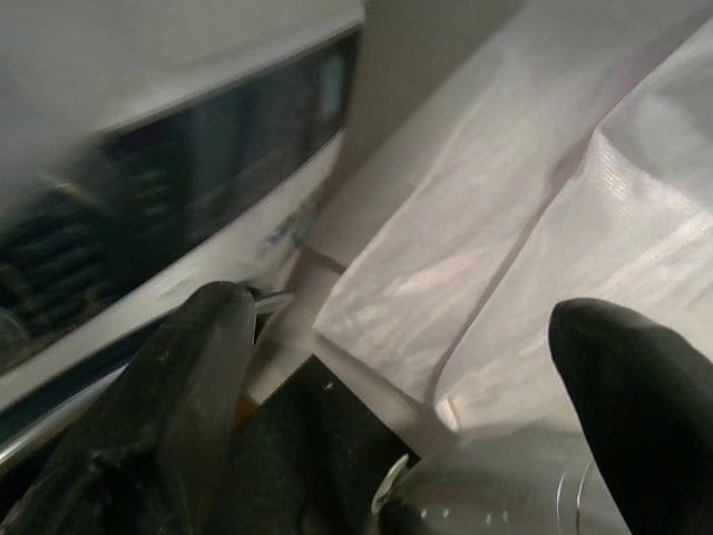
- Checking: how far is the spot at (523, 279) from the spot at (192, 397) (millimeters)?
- Approximately 359 mm.
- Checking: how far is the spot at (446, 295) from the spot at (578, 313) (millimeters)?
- Approximately 360 mm.
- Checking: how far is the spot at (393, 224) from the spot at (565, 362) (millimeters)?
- Approximately 362 mm.
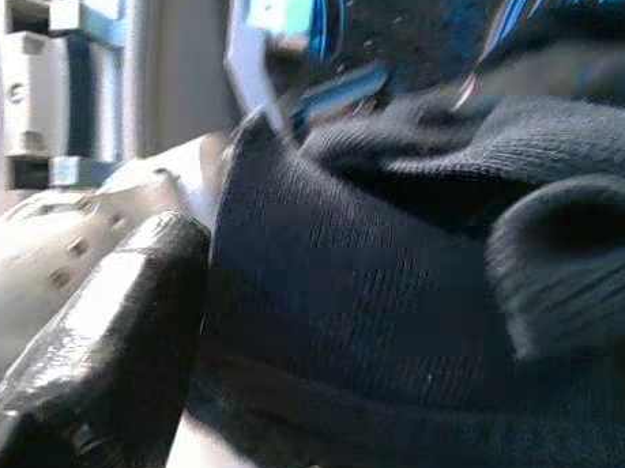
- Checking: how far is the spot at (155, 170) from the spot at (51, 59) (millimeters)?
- Approximately 133 mm.
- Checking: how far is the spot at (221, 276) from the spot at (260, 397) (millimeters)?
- Approximately 23 mm.
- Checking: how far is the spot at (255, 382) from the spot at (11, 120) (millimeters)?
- Approximately 227 mm.
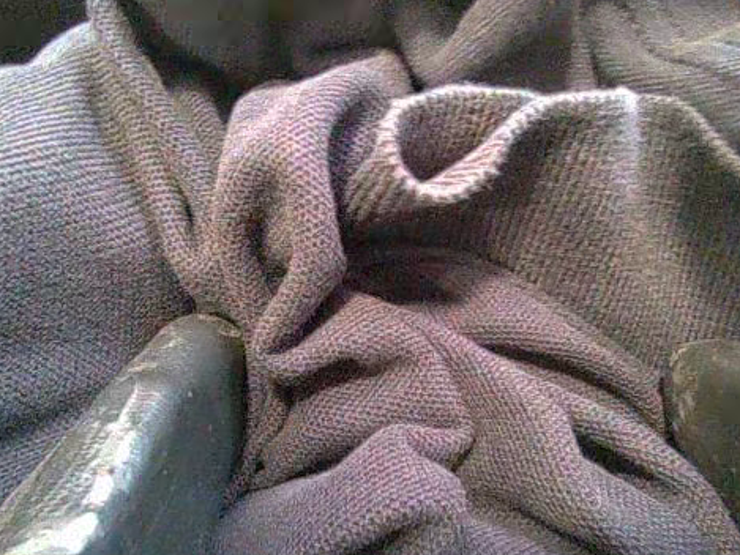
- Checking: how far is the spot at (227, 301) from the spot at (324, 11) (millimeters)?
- Approximately 47 mm.
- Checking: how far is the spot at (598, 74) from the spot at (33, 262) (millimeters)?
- Approximately 92 mm.
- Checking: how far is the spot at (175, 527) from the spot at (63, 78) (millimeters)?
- Approximately 70 mm.
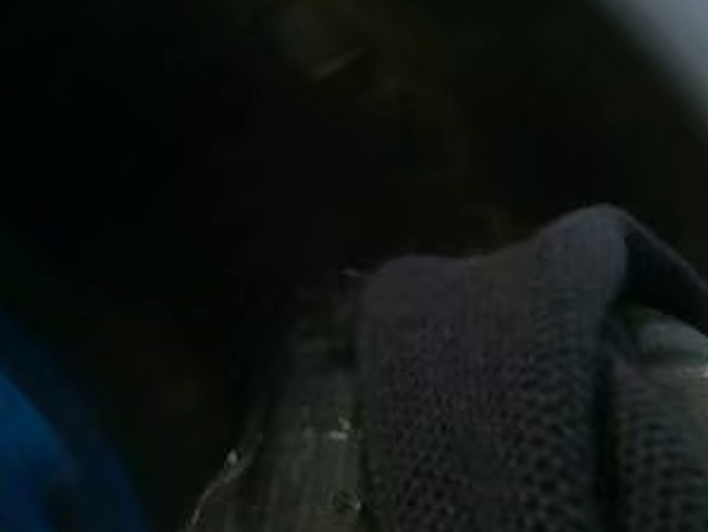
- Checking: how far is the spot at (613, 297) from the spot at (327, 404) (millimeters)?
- Approximately 22 mm.
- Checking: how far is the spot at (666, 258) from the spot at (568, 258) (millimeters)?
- Approximately 18 mm.
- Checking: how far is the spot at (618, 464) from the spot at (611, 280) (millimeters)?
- Approximately 14 mm.
